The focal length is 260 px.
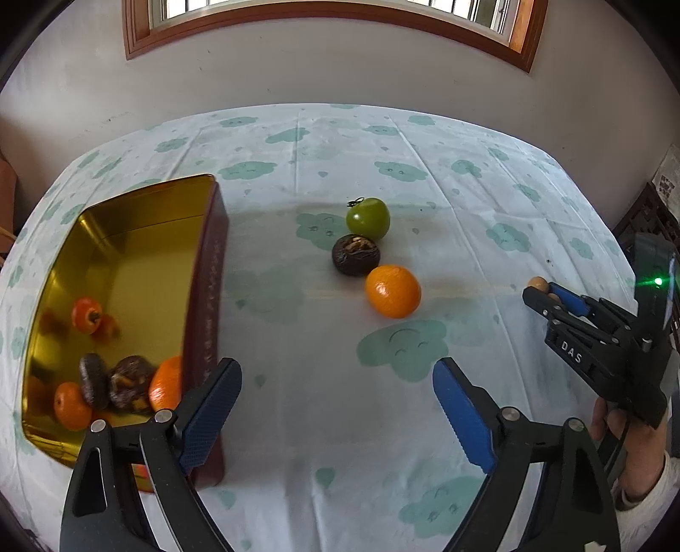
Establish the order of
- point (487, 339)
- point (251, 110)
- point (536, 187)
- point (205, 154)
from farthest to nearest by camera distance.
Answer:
1. point (251, 110)
2. point (536, 187)
3. point (205, 154)
4. point (487, 339)

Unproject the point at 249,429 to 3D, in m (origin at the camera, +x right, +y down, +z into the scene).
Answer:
(-0.053, 0.084, 0.134)

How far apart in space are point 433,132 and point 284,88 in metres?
0.612

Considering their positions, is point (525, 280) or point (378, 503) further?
point (525, 280)

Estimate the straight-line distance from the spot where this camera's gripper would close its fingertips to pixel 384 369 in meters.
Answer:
0.047

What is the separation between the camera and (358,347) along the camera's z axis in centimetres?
16.9

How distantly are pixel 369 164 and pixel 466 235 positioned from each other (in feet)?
0.475

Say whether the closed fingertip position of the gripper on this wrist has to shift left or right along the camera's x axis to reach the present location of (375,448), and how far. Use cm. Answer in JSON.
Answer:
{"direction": "right", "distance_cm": 2.2}

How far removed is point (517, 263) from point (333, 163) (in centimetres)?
23.6

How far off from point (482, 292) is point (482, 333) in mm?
39

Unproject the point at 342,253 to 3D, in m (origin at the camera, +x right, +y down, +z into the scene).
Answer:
(0.003, -0.025, 0.188)

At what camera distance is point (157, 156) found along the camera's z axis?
0.295 meters

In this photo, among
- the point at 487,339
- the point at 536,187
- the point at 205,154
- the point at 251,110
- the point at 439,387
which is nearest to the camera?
the point at 439,387

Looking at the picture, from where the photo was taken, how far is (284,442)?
13.2cm

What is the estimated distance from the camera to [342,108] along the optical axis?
1.323 feet

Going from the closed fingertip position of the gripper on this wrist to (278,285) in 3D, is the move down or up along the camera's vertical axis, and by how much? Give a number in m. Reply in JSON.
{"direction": "up", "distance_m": 0.037}

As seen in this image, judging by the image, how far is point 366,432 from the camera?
0.139m

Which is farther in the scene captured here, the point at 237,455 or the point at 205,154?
the point at 205,154

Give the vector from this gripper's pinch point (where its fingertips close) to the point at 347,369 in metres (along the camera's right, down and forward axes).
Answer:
(0.006, 0.016, 0.030)

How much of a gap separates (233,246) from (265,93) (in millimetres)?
816

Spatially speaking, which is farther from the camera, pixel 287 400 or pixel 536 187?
pixel 536 187

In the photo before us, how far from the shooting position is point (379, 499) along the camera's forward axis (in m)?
0.116

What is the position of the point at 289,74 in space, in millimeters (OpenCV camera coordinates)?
(-162, -709, 640)

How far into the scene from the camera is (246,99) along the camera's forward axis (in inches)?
27.64

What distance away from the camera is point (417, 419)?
145mm

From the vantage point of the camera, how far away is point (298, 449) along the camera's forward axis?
0.429ft

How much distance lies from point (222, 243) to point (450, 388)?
0.620 ft
